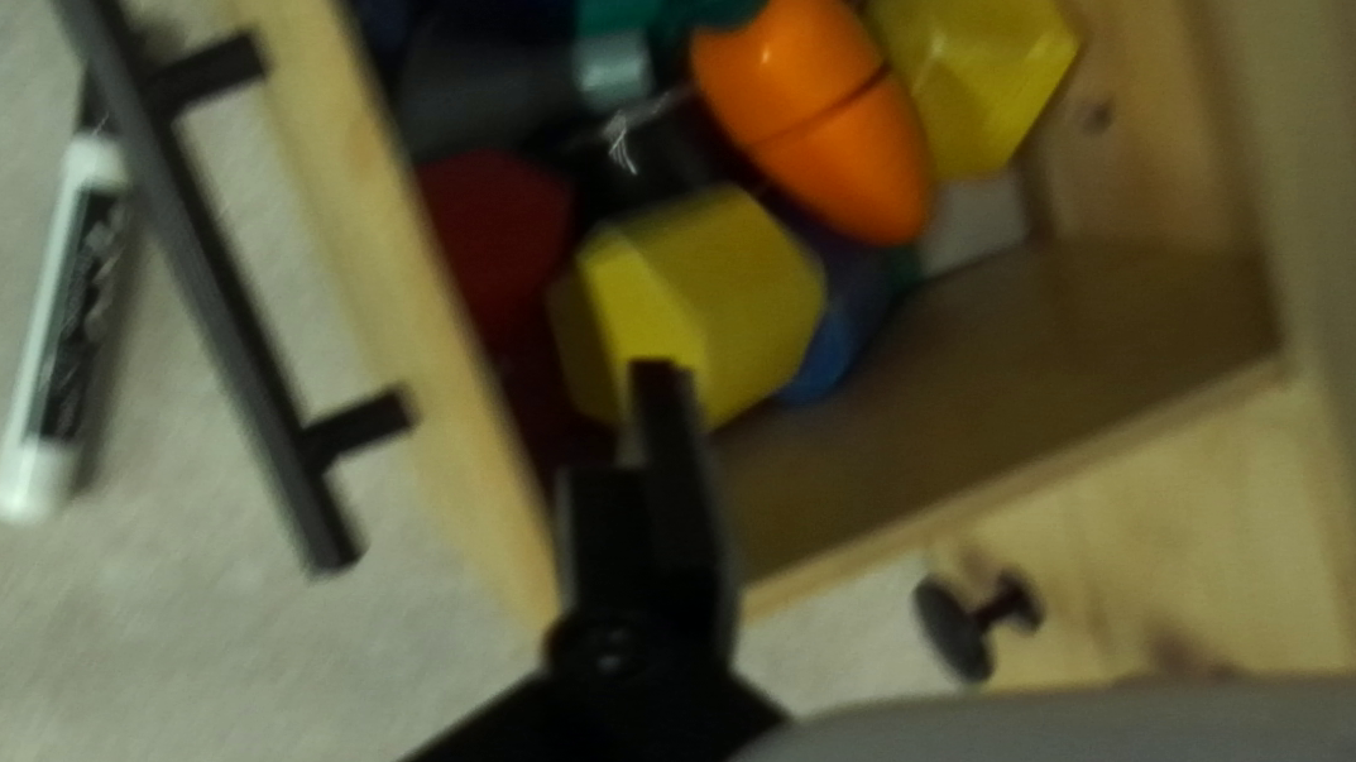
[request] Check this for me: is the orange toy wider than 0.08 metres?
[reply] No
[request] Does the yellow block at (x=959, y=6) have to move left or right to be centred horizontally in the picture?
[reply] Left
